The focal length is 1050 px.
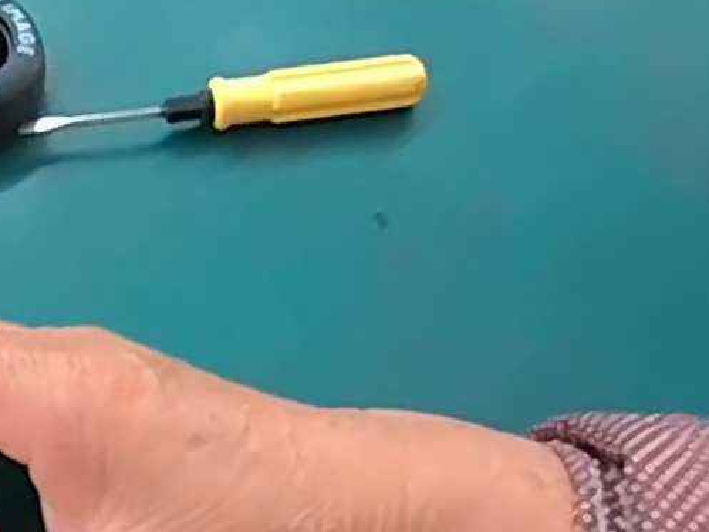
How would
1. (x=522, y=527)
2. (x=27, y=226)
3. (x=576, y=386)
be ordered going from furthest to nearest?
(x=576, y=386)
(x=27, y=226)
(x=522, y=527)

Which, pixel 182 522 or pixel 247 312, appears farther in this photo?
pixel 247 312

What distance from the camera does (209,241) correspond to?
34.8 centimetres

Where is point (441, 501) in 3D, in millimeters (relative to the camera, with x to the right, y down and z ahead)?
(17, 49, 224)

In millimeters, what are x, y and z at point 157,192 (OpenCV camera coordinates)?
(-64, -23, 334)

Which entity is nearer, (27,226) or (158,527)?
(158,527)

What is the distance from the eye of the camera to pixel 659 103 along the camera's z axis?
1.376 feet

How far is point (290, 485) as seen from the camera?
0.21 metres

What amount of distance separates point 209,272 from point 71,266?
0.157 feet

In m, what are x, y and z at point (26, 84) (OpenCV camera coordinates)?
(-0.097, -0.054, 0.303)

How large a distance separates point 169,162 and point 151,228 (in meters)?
0.02

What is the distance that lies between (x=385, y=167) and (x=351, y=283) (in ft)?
0.14

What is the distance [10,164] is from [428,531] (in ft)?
0.56

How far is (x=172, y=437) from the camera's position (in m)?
0.20

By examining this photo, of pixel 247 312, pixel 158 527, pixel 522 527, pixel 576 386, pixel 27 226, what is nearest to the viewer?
pixel 158 527

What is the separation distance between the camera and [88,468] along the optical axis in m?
0.20

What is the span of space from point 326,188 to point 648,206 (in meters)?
0.14

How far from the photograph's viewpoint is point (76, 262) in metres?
0.33

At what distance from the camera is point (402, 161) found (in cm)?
36.3

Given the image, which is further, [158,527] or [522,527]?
[522,527]

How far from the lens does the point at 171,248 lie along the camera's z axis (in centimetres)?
34.4

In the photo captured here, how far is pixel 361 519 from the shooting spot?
214mm

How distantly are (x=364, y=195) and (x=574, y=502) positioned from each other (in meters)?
0.15
